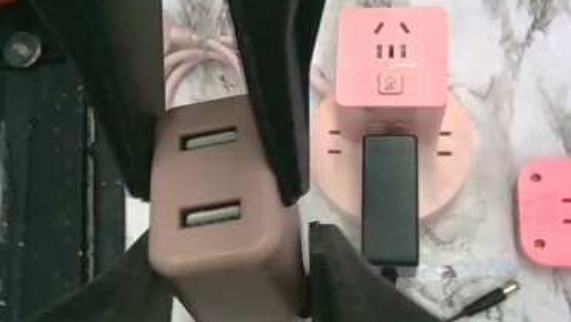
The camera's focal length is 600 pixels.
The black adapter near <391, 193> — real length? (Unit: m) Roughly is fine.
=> It comes to about 0.07 m.
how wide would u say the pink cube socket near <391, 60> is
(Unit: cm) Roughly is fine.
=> About 6 cm.
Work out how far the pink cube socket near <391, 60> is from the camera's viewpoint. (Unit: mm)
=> Roughly 322 mm.
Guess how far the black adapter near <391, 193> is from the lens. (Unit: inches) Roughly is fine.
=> Looks like 12 in.
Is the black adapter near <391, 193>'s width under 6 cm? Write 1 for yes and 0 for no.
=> 1
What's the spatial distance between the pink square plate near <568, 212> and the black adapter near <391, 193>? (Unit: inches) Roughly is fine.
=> It comes to 5 in.
